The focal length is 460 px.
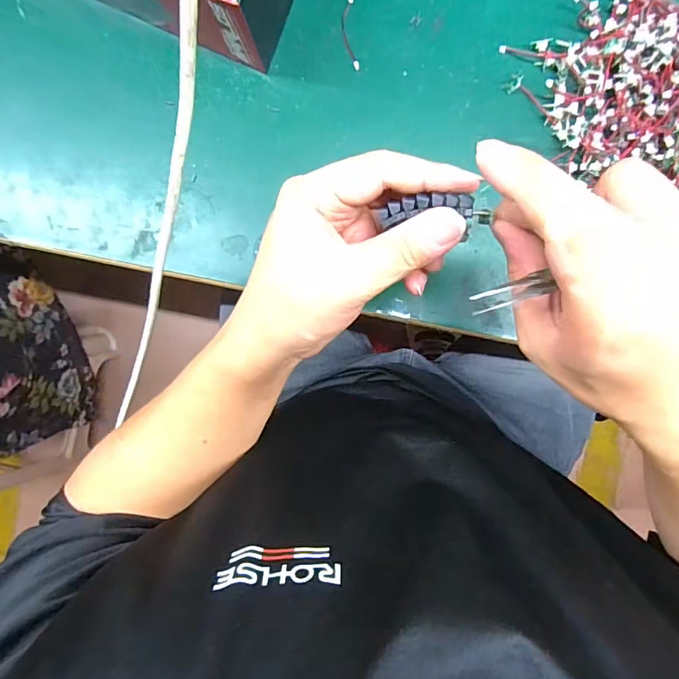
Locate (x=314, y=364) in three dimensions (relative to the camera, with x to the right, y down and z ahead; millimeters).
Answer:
(-29, 32, 553)

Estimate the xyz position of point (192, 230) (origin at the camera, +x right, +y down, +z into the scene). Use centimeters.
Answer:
(-12.6, -9.2, 40.6)

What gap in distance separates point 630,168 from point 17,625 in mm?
337

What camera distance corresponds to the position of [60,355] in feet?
3.15

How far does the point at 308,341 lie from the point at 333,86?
253 millimetres

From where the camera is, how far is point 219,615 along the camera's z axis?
0.671 feet

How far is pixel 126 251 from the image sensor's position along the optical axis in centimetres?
41.5

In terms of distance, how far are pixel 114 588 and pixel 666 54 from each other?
500mm

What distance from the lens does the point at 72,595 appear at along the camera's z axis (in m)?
0.23

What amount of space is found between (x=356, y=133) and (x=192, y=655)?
375 mm

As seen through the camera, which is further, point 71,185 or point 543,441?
point 543,441

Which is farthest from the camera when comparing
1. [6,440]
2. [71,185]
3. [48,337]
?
[48,337]

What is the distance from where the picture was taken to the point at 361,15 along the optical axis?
1.257 ft

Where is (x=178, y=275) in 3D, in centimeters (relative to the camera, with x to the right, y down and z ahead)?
(-13.7, -5.4, 40.3)

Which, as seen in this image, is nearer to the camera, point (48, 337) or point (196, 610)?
point (196, 610)

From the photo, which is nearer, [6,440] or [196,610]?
[196,610]

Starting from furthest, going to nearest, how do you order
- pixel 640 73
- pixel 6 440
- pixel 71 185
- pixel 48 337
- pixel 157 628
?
pixel 48 337
pixel 6 440
pixel 71 185
pixel 640 73
pixel 157 628

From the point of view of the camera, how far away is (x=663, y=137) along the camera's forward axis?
0.35m

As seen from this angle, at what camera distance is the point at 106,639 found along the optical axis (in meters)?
0.20

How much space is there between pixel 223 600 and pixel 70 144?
0.39 meters

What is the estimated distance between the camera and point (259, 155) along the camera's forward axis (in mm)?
402

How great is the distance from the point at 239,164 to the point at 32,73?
0.18 meters

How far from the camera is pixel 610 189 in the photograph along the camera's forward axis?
0.19m
